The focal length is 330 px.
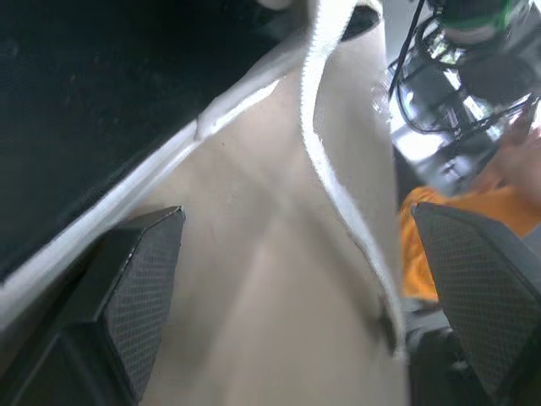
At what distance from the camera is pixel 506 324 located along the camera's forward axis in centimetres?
6.3

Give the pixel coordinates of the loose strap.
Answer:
[327, 176]

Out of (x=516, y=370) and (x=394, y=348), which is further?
(x=394, y=348)

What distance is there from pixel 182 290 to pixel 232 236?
2.5 centimetres

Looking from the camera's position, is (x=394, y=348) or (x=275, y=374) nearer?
(x=275, y=374)

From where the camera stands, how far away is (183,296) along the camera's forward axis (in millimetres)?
90

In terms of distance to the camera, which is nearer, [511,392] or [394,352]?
[511,392]

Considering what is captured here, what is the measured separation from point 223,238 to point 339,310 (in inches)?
2.16

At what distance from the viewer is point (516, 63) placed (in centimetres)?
27.8

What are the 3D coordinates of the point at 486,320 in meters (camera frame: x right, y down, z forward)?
(0.044, 0.025, 0.068)

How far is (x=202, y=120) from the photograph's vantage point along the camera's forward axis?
113 mm

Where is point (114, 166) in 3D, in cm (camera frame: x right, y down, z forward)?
(-3.9, -0.9, 8.1)

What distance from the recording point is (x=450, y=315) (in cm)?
7.8

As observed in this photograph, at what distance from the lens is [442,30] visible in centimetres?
28.4

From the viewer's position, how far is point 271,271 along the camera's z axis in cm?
11.5

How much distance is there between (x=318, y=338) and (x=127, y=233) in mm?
76

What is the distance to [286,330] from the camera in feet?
0.36

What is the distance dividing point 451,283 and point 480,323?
0.01 m
